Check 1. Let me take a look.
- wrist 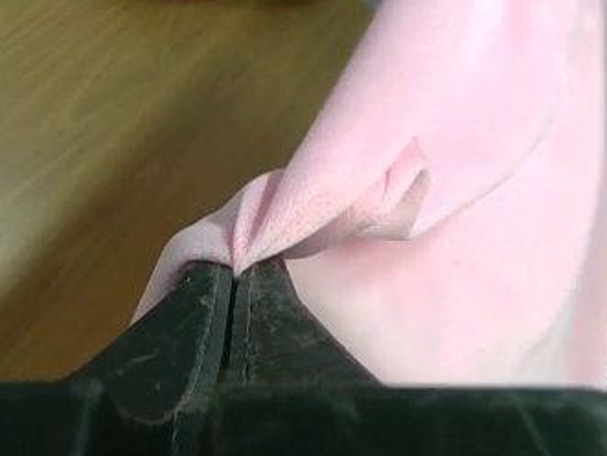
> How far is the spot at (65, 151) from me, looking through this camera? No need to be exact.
Somewhere near 21 in.
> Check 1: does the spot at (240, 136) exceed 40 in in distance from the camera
No
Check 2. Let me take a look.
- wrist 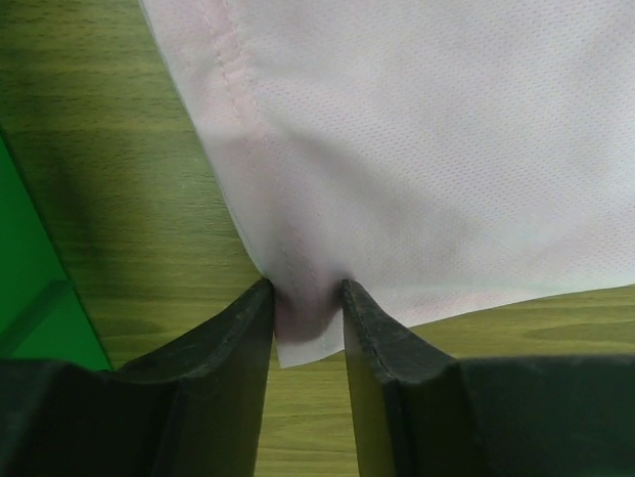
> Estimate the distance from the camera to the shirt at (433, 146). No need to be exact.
5 in.
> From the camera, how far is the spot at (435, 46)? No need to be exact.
Around 4 in.
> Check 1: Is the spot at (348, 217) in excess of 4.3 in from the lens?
Yes
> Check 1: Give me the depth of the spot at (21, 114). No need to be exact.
The spot at (21, 114) sits about 20 in away.
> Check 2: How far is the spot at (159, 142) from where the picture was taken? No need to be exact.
The spot at (159, 142) sits about 5 in away.
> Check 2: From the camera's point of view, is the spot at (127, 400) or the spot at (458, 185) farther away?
The spot at (458, 185) is the farther one.
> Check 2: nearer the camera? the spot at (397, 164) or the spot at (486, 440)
Pretty sure it's the spot at (486, 440).
